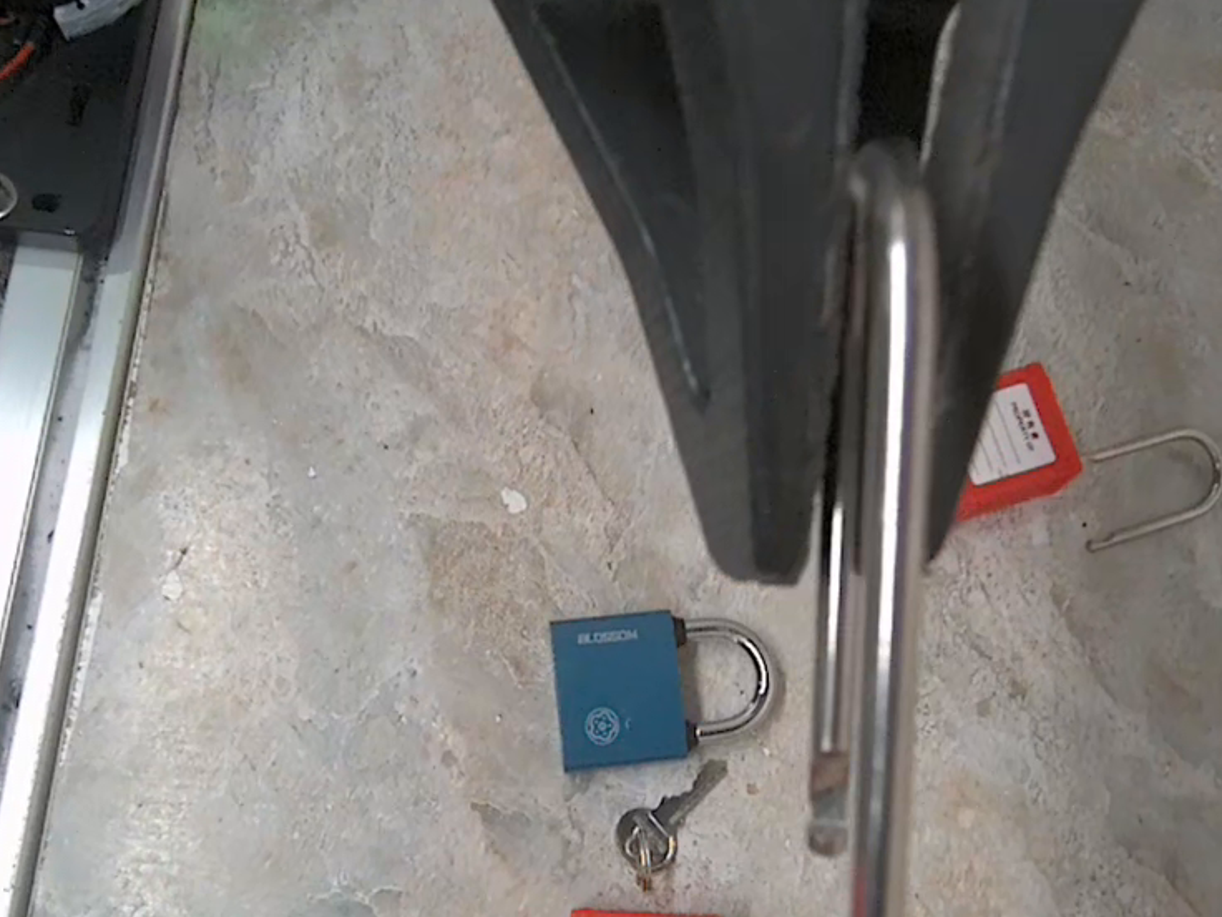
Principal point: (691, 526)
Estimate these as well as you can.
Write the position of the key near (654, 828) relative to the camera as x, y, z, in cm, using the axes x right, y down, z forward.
[0.3, 6.0, 35.0]
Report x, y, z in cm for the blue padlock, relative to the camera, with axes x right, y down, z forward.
[-1.1, 1.0, 34.6]
